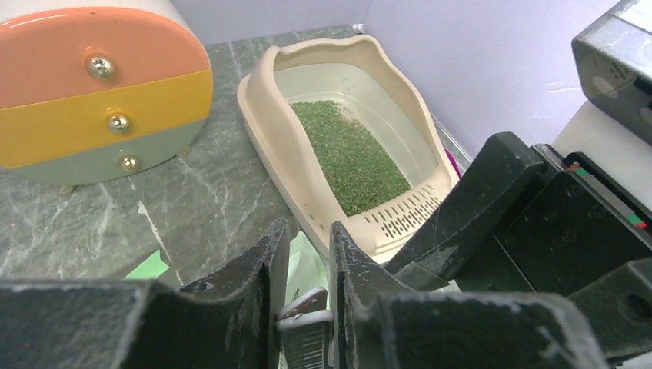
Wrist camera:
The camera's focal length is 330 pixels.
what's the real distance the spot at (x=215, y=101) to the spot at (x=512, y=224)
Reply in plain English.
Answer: The actual distance between the spot at (x=215, y=101) and the spot at (x=512, y=224) is close to 0.540 meters.
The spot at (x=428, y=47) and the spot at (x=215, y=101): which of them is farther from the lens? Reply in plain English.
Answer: Of the spot at (x=428, y=47) and the spot at (x=215, y=101), the more remote from the camera is the spot at (x=428, y=47).
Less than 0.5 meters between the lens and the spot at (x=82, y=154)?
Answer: yes
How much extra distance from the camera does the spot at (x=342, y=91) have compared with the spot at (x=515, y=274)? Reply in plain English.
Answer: The front-to-back separation from the spot at (x=515, y=274) back to the spot at (x=342, y=91) is 0.506 meters.
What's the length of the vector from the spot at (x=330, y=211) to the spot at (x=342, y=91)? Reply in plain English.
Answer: The distance separating the spot at (x=330, y=211) and the spot at (x=342, y=91) is roughly 0.328 meters.
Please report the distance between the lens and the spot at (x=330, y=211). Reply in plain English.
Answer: In camera coordinates, the spot at (x=330, y=211) has a depth of 0.417 meters.
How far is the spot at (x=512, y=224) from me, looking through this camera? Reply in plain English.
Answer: The distance between the lens and the spot at (x=512, y=224) is 0.150 meters.
